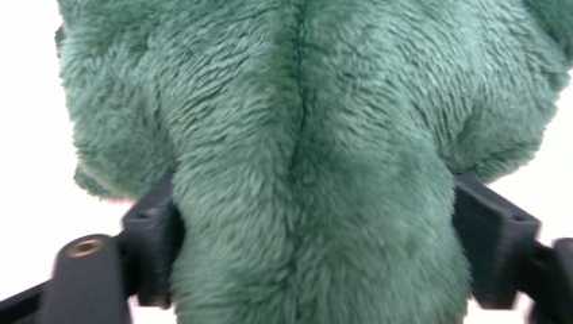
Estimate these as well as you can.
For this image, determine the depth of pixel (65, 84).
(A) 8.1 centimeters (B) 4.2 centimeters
A
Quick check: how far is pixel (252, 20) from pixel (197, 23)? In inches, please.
0.5 inches.
